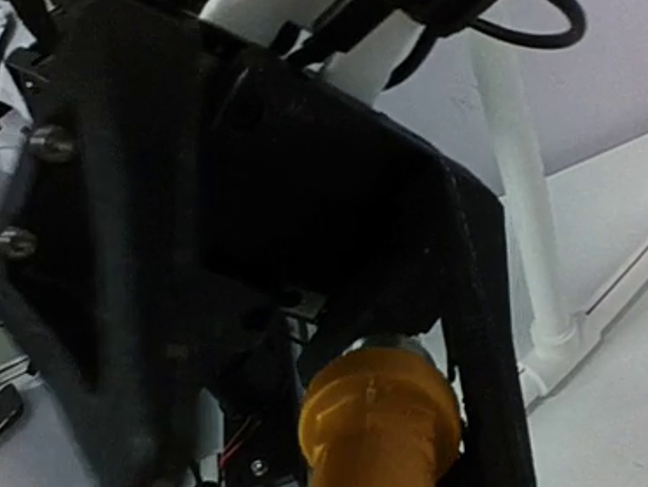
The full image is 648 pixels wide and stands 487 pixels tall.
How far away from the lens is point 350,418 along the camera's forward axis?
9.5cm

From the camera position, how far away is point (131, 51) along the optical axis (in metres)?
0.090

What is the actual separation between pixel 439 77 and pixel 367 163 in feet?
1.574

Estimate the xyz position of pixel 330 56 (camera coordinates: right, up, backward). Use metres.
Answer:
(0.001, 0.044, -0.139)

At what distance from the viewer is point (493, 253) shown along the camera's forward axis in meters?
0.122

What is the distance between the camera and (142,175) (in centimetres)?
7.8

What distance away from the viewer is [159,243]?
7.4cm

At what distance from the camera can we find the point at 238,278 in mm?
141

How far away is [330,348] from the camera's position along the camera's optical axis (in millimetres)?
145

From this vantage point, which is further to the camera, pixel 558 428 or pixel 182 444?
pixel 558 428

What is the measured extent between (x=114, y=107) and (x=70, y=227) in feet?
0.110

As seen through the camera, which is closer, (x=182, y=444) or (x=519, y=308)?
(x=182, y=444)

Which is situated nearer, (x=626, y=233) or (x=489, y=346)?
(x=489, y=346)

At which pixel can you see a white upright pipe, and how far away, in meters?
(523, 177), 0.340 meters

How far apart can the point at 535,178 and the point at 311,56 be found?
0.239m

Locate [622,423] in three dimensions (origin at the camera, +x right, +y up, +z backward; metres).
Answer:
(0.212, -0.128, -0.379)

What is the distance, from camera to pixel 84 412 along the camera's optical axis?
0.075m

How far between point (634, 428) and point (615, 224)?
0.228 meters
